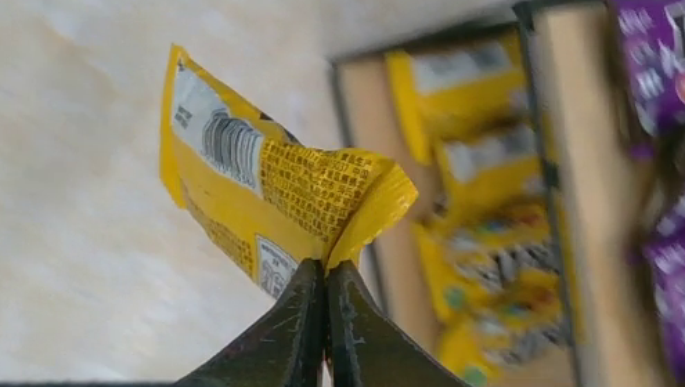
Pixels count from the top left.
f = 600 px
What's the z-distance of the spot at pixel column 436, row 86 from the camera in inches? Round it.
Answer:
Approximately 14 inches.
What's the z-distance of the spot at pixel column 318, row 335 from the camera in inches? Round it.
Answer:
Approximately 4 inches.
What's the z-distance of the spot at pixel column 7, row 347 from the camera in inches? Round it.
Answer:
Approximately 12 inches.
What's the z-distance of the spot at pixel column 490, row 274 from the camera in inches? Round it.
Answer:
Approximately 15 inches.
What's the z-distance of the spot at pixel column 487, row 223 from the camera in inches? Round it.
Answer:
Approximately 15 inches.
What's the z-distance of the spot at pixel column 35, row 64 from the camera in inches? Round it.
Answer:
Approximately 12 inches.
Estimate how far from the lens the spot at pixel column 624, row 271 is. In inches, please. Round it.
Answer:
Approximately 10 inches.
